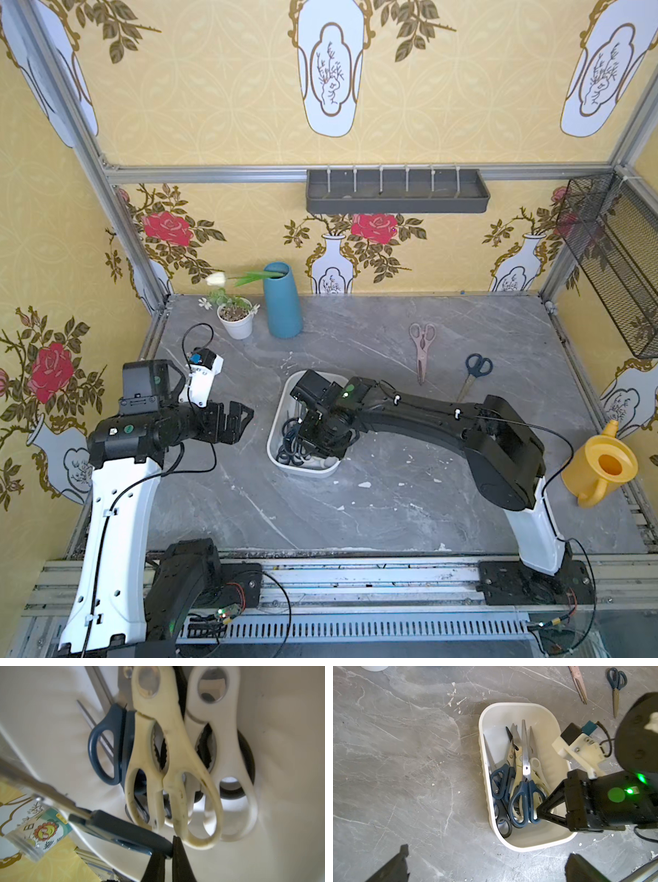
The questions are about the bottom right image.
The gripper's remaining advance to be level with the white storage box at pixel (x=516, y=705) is 0.273 m.
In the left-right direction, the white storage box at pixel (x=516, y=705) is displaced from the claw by 0.060 m to the right.
